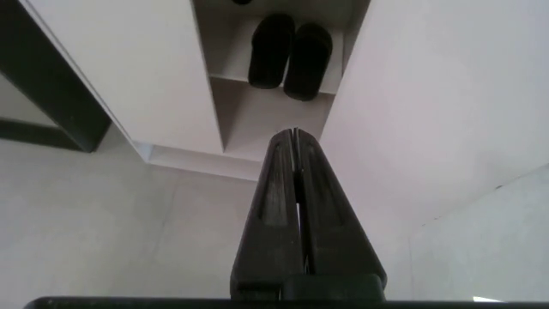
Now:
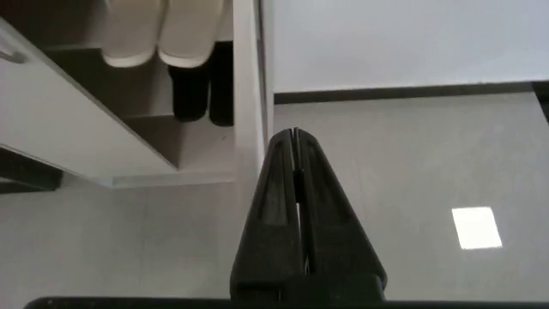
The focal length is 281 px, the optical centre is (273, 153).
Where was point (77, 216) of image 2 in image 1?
[105, 184]
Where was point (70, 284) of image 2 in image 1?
[79, 250]
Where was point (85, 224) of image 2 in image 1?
[110, 193]
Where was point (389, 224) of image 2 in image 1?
[434, 256]
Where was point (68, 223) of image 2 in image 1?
[93, 188]
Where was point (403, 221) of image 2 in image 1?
[449, 255]
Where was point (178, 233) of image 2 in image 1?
[203, 221]
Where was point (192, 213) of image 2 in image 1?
[222, 202]
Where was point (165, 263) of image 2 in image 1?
[183, 249]
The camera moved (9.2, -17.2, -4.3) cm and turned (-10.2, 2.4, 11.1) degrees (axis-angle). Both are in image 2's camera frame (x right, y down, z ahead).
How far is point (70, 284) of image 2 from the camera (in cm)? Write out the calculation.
Same point in image 1: (79, 250)
Lens distortion: small
Without the rotation = (79, 250) rotated by (10.2, -2.4, -11.1) degrees = (90, 234)
Disparity in y = 234 - 284 = -50 px
Pixels from centre = 234 - 153 = 81 px
Depth = (focal length · move down - pixels from centre · move ahead) / disparity = (281 · (-17.2) - 81 · (-4.3)) / (-50) = (-4833.2 - (-348.3)) / (-50) = -4484.9 / (-50) = 89.7 cm
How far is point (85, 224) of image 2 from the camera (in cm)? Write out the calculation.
Same point in image 1: (110, 193)
Lens distortion: small
Without the rotation = (110, 193) rotated by (10.2, -2.4, -11.1) degrees = (103, 175)
Disparity in y = 175 - 224 = -49 px
Pixels from centre = 175 - 153 = 22 px
Depth = (focal length · move down - pixels from centre · move ahead) / disparity = (281 · (-17.2) - 22 · (-4.3)) / (-49) = (-4833.2 - (-94.6)) / (-49) = -4738.6 / (-49) = 96.7 cm
